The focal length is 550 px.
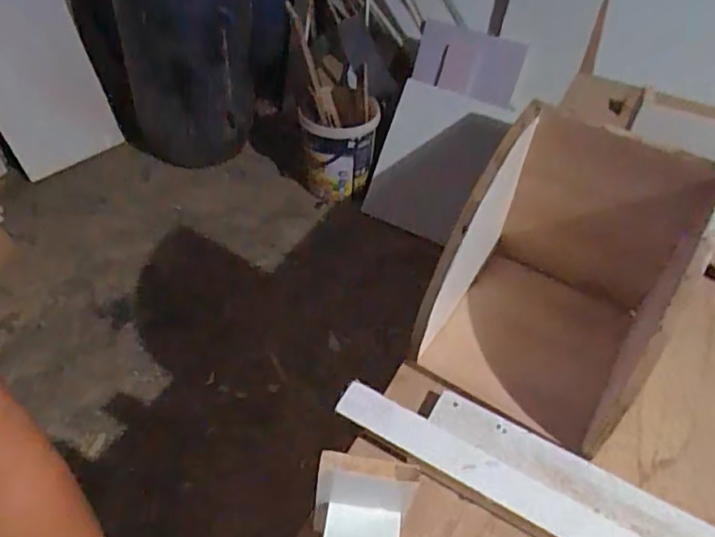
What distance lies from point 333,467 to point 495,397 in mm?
338

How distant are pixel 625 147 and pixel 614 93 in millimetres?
639

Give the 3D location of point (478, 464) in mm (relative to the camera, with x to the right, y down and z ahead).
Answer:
(155, 251, 703)

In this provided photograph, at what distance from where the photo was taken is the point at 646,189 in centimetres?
77.3

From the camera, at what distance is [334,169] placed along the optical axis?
6.424 feet

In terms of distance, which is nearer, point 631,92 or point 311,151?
point 631,92

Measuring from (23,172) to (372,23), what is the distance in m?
1.361

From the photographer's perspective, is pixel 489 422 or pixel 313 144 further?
pixel 313 144

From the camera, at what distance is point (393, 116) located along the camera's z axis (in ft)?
6.988

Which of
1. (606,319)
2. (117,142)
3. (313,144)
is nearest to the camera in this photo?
(606,319)

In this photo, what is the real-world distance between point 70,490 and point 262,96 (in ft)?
5.329

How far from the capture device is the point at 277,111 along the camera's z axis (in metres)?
1.880

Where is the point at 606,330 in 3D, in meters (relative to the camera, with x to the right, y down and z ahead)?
(0.385, 0.096, 0.842)

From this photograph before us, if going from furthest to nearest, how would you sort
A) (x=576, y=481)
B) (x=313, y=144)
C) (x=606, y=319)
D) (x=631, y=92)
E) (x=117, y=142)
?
(x=117, y=142) > (x=313, y=144) > (x=631, y=92) > (x=606, y=319) > (x=576, y=481)

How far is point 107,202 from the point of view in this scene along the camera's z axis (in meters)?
2.019

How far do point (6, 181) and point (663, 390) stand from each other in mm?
1968

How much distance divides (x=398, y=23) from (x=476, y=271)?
138.1cm

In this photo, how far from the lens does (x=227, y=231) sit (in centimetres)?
206.0

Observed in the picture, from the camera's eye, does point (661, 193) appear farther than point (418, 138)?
No

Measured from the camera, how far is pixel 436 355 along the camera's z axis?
0.839 meters

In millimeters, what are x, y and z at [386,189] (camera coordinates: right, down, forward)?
(112, -302, 2087)

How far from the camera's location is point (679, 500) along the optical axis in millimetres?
708

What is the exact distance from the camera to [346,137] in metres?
1.847
